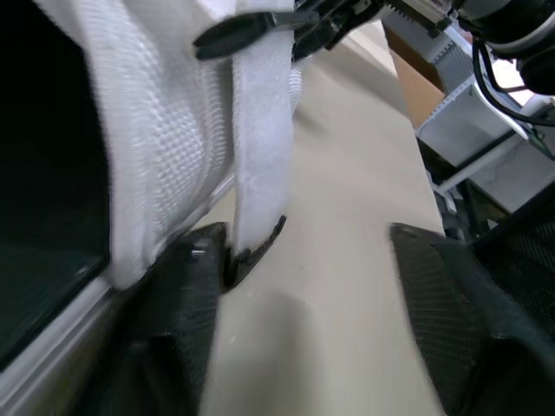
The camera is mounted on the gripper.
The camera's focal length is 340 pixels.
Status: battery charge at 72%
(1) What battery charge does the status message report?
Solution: The battery charge is reported as 72%.
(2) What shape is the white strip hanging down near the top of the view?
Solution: It is a long, narrow, flat strip.
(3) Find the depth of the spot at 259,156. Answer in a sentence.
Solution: Its depth is about 8.1 cm.
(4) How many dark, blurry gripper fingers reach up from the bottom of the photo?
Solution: Two fingers.
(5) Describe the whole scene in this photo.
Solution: A wrist camera looks over a plain beige surface, with two blurry dark gripper fingers in the foreground. White textured fabric and a pale strip hang at the upper left beside a dark area. Black mechanical parts, cables and other clutter are visible at the upper right.
